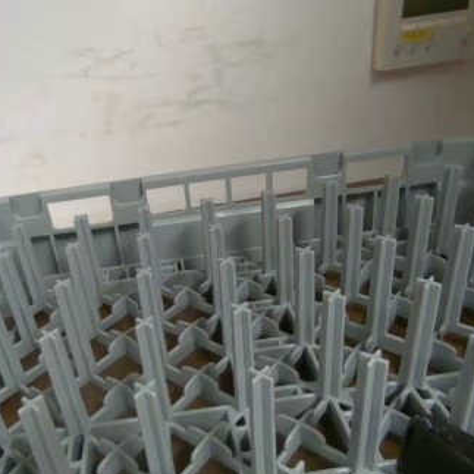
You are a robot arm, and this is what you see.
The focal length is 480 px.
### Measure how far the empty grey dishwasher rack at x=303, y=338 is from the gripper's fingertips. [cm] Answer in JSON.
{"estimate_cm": 27.3}

